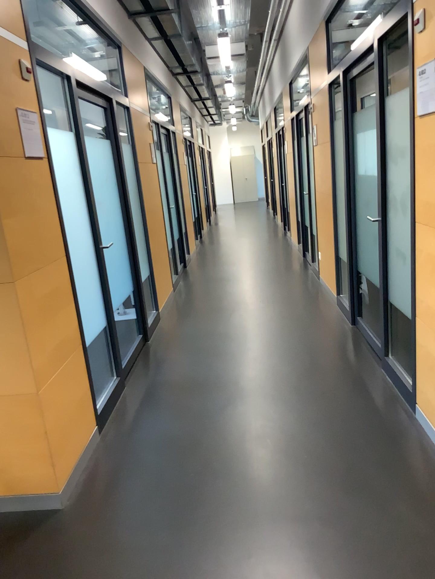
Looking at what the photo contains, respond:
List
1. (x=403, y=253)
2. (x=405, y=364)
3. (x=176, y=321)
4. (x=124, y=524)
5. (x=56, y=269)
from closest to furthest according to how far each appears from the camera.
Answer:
(x=124, y=524)
(x=56, y=269)
(x=403, y=253)
(x=405, y=364)
(x=176, y=321)

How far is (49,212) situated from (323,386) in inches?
77.5

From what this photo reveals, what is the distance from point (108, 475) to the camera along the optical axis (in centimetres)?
242

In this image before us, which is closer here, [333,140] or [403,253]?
[403,253]

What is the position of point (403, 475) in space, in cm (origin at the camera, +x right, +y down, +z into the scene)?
(84, 86, 220)

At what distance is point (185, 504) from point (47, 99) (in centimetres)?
209

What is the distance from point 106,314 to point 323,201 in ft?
8.38

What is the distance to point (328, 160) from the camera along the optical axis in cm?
451

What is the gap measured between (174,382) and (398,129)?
2148mm

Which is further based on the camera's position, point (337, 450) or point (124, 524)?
point (337, 450)

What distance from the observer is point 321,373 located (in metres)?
3.32

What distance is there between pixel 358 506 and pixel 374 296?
2.15 meters

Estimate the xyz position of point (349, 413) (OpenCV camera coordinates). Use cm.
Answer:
(75, 72, 276)

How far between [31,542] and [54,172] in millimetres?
1752

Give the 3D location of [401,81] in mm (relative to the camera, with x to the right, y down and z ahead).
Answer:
(894, -1012, 2357)

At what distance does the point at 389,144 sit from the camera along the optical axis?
2.71 m

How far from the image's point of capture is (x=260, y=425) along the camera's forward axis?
2738mm

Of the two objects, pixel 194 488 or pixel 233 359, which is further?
pixel 233 359

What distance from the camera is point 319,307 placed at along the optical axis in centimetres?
479

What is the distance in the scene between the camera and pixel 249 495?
2166mm

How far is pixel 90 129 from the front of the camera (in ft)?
10.9

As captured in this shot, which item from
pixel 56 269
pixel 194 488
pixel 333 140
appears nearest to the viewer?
pixel 194 488

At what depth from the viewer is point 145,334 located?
4289mm
